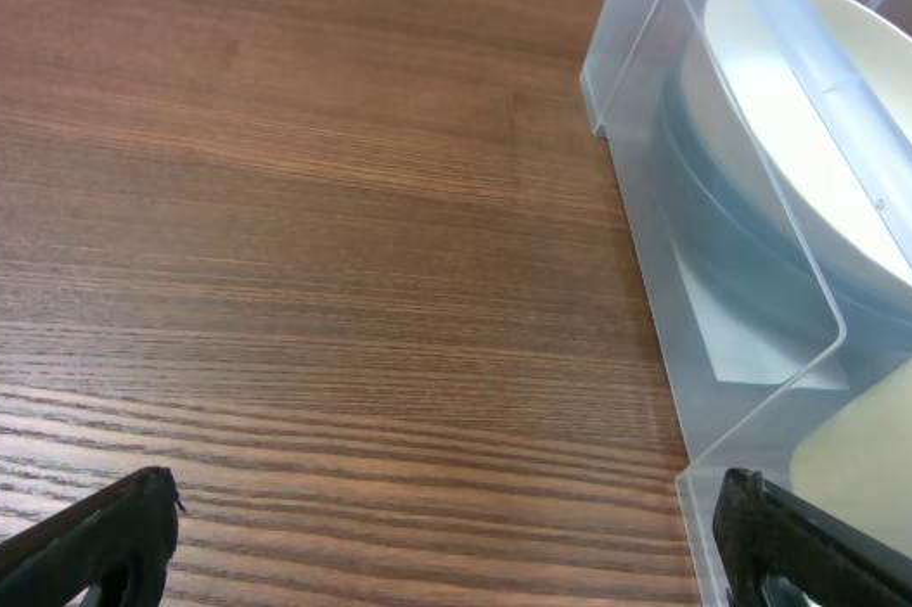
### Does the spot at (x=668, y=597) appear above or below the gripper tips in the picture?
In the picture, the spot at (x=668, y=597) is below the gripper tips.

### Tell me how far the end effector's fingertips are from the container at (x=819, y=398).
I estimate 200 millimeters.

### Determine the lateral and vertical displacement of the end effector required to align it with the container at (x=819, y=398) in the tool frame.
Go 150 millimeters to the right and 64 millimeters down.

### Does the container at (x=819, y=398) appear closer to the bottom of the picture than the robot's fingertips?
No.

